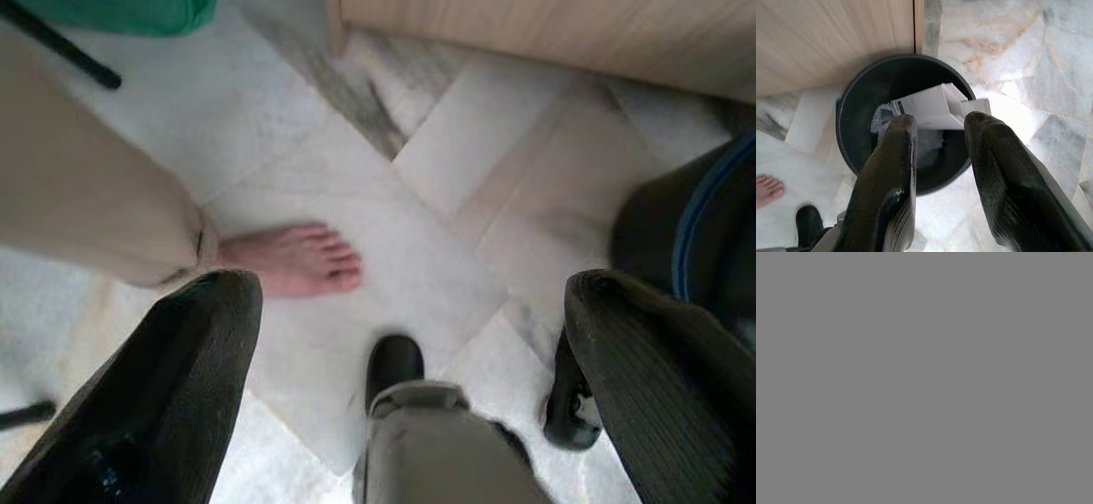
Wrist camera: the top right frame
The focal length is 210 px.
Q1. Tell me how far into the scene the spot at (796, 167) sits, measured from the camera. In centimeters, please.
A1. Approximately 68.1 cm.

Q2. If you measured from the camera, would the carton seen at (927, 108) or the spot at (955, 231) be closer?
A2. That's the carton seen at (927, 108).

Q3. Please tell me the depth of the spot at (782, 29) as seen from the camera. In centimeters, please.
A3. It's roughly 32.6 cm from the lens.

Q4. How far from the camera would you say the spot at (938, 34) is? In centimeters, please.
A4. Approximately 73.0 cm.

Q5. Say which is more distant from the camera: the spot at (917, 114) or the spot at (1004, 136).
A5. Farther: the spot at (917, 114)

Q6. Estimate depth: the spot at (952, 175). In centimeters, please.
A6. It's about 46.5 cm away.

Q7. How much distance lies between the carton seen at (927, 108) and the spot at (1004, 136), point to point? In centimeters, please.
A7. About 40.1 cm.

